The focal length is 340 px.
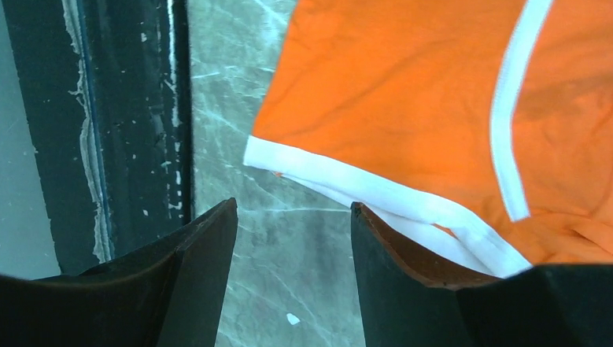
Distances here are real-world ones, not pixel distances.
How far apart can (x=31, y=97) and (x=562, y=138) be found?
0.32 meters

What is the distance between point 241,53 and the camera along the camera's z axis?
0.19m

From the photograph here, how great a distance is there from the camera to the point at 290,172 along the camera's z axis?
20.0 cm

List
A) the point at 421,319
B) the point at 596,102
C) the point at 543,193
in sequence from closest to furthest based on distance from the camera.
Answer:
the point at 421,319
the point at 596,102
the point at 543,193

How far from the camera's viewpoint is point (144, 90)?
21.1 cm

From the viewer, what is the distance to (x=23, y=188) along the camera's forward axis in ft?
0.85

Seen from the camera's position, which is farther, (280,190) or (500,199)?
(280,190)

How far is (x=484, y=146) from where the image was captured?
171 mm

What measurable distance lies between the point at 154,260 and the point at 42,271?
280mm

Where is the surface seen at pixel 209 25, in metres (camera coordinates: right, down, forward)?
(-0.055, -0.084, 0.190)

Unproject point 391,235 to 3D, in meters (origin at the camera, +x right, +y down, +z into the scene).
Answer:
(0.025, 0.018, 0.102)

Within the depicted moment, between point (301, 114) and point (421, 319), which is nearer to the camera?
point (421, 319)

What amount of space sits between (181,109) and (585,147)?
22.0cm

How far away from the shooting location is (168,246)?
0.09 metres

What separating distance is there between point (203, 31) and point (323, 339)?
218mm

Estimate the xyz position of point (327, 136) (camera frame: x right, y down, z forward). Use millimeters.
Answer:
(12, -21, 189)

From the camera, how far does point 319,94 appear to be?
183mm

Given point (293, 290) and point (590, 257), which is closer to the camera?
point (590, 257)

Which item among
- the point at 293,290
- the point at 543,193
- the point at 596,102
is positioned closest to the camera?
the point at 596,102

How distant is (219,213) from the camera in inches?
4.85

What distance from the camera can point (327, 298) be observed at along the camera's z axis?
233 mm

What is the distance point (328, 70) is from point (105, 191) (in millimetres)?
182

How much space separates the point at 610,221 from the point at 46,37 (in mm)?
333
